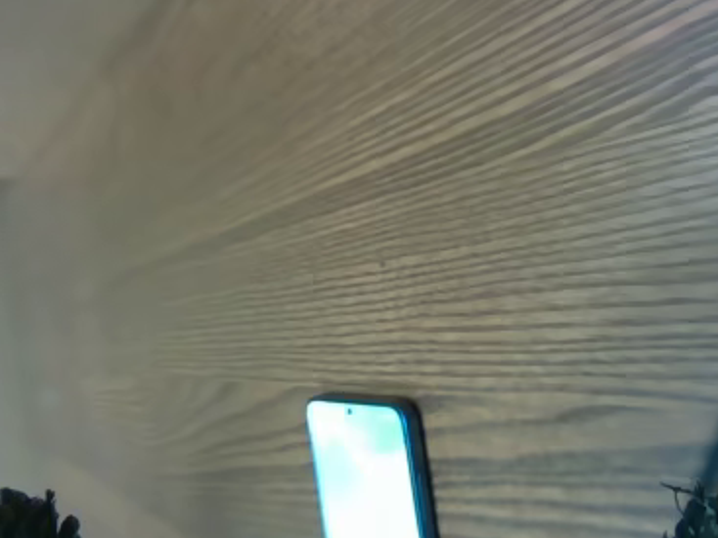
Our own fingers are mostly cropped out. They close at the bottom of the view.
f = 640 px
Question: How far do the arm's fingertips sit from the phone at (372, 480)?
Answer: 18.5 cm

